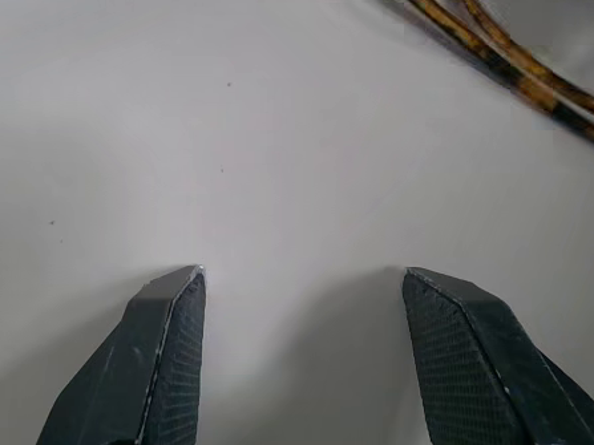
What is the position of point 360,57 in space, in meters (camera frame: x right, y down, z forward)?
(0.015, -0.040, 0.131)

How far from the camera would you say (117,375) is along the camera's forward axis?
66 mm

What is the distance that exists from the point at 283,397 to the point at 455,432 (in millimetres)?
33

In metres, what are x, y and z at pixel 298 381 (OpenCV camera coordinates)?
(0.000, 0.031, 0.102)

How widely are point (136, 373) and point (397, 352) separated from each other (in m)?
0.06

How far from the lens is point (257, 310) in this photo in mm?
107

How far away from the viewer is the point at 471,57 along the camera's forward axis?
0.13 metres

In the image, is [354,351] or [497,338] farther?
[354,351]

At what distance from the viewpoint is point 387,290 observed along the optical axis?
11.2 cm

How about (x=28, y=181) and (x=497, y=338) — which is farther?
(x=28, y=181)

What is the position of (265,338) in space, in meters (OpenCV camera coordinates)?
(-0.006, 0.023, 0.105)

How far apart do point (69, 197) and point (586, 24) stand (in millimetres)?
132

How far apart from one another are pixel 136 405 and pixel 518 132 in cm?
11.0

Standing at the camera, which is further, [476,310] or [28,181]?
[28,181]

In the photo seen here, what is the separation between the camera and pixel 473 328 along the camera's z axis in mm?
76

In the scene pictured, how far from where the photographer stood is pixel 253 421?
3.83 inches

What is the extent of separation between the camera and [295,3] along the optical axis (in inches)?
5.29

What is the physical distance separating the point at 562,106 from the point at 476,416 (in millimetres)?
87

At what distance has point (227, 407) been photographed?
0.10 m

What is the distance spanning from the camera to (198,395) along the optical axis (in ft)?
0.30

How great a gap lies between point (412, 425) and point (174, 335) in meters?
0.05
